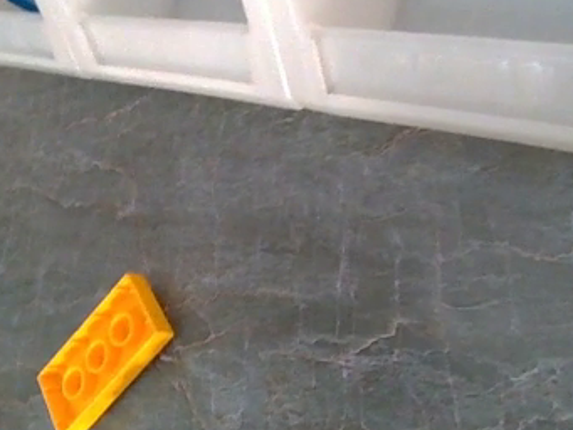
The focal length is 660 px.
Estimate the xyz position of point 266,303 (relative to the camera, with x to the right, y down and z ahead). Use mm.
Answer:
(-7, 32, 241)

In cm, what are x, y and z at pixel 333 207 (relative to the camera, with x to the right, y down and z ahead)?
(1.7, -0.3, 23.4)

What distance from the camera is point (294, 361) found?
0.750ft

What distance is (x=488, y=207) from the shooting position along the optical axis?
201 mm

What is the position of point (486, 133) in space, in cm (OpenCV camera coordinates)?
(5.4, -2.2, 17.5)

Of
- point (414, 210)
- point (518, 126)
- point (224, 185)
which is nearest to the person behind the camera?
point (518, 126)

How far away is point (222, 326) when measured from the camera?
25.1 cm

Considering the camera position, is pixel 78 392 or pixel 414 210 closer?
pixel 414 210

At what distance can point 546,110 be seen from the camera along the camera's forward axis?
160 mm

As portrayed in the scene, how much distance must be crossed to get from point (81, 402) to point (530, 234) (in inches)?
7.36

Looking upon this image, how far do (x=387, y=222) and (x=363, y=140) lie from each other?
0.03 m

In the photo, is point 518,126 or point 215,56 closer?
point 518,126

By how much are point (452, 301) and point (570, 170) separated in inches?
2.07

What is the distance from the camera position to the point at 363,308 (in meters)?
0.22

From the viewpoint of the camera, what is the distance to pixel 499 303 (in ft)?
0.63

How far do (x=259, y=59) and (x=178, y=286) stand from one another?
0.10 meters

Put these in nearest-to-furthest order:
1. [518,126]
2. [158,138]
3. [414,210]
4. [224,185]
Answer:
[518,126]
[414,210]
[224,185]
[158,138]

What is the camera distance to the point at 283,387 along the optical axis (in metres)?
0.23

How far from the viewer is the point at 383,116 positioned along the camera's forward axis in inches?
7.68

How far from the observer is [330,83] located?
0.20 m

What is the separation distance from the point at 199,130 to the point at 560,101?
16.4cm

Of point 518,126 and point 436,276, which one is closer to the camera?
point 518,126

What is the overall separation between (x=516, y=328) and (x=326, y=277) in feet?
0.22
